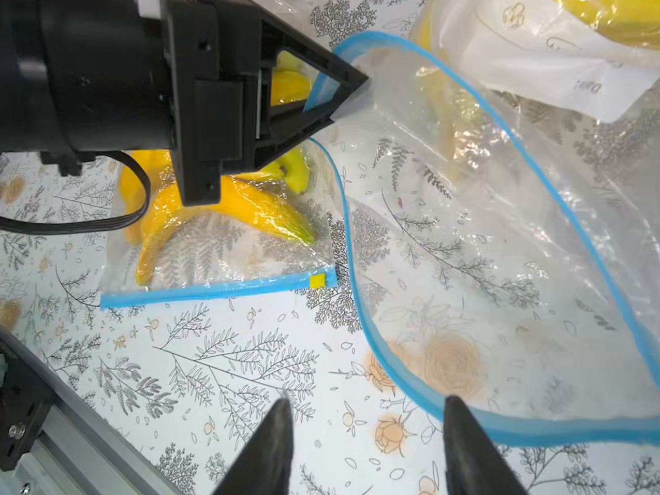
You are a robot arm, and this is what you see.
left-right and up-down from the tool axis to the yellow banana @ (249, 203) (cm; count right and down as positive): [-9.4, 2.9]
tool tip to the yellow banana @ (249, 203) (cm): 21.8
